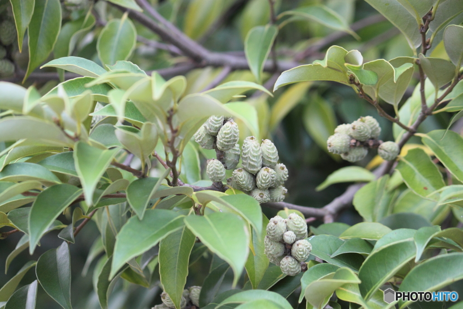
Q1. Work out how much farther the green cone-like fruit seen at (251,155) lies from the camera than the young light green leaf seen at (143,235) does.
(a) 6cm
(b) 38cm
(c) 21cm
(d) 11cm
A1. a

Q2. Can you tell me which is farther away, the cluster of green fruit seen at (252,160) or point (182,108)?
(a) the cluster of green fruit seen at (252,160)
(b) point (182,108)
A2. a

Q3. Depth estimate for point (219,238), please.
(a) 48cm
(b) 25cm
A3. b

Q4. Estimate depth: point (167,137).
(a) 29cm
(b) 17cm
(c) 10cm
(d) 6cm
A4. a

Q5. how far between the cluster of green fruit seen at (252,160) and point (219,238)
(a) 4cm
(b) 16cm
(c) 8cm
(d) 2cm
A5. c

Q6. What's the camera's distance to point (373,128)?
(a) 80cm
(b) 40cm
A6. b

